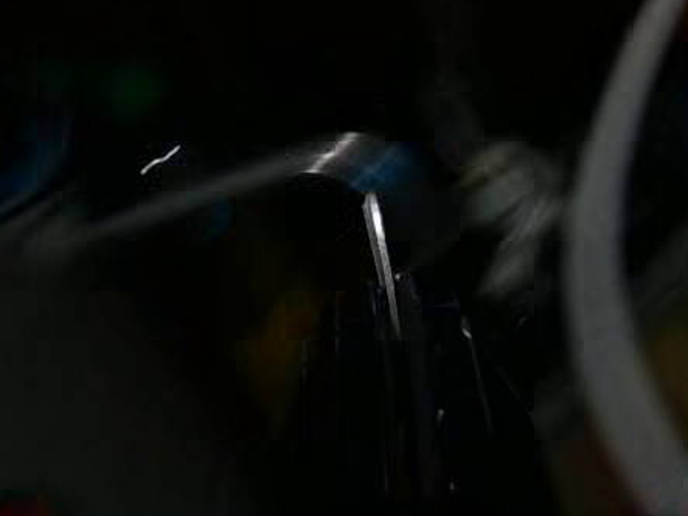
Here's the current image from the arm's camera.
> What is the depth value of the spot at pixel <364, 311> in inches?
About 3.8 inches.
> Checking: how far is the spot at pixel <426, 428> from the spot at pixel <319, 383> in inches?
About 0.6 inches.
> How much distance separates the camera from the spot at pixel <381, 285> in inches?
About 4.2 inches.
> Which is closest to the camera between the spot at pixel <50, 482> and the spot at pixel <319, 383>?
The spot at pixel <319, 383>.
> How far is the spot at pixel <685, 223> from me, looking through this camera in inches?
About 18.4 inches.
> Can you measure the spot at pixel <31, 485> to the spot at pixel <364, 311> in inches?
About 6.0 inches.
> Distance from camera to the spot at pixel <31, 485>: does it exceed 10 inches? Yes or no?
No.
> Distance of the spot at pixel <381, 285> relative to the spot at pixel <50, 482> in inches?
About 5.9 inches.
